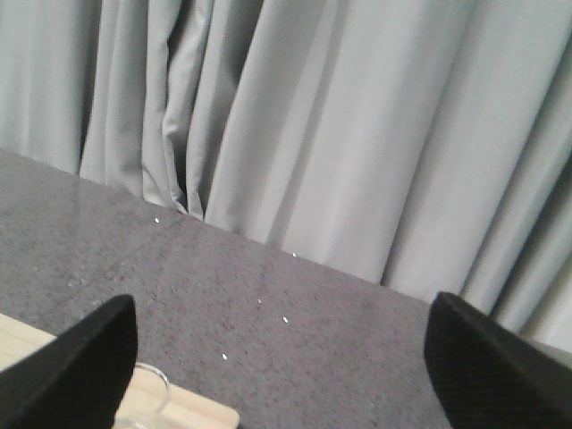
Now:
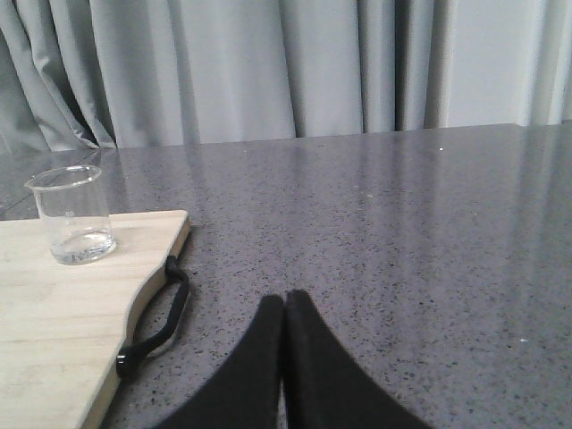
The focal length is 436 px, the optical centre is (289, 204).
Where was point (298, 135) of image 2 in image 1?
[382, 281]
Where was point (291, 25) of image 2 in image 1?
[421, 179]
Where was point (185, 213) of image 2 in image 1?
[236, 417]
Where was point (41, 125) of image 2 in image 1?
[144, 172]
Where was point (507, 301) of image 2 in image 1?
out of view
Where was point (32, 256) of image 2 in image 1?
out of view
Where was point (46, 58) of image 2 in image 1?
[174, 126]
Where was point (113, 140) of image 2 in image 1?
[202, 213]
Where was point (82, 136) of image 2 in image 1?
[177, 199]
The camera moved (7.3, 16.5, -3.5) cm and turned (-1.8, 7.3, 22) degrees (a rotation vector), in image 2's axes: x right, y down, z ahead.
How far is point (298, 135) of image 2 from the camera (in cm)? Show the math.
Match in image 1: (382, 281)
Lens distortion: small
Corrected for the turn = (382, 281) rotated by (1.8, -7.3, -22) degrees = (345, 237)
Parallax in y = 237 - 135 = 102 px
Pixels from centre = 237 - 204 = 33 px
Depth = (focal length · move down - pixels from centre · move ahead) / parallax = (436 · 16.5 - 33 · (-3.5)) / 102 = (7194 - (-115.5)) / 102 = 7309.5 / 102 = 71.7 cm
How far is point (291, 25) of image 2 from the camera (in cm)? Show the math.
Match in image 1: (421, 179)
Lens distortion: small
Corrected for the turn = (421, 179) rotated by (1.8, -7.3, -22) degrees = (343, 130)
Parallax in y = 130 - 25 = 105 px
Pixels from centre = 130 - 204 = -74 px
Depth = (focal length · move down - pixels from centre · move ahead) / parallax = (436 · 16.5 - (-74) · (-3.5)) / 105 = (7194 - 259) / 105 = 6935 / 105 = 66.0 cm
